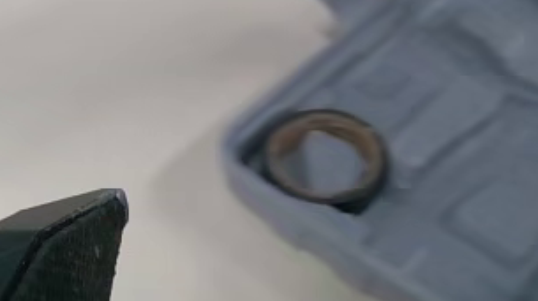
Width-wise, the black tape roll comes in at 4 cm.
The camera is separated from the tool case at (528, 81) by 27 cm.
